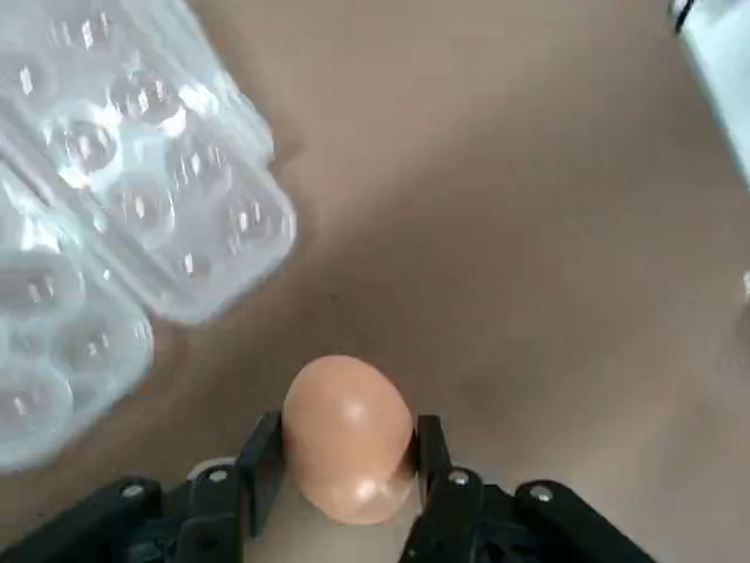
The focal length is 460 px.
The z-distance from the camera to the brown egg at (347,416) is 13.5 cm.
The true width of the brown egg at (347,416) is 3.9 cm.
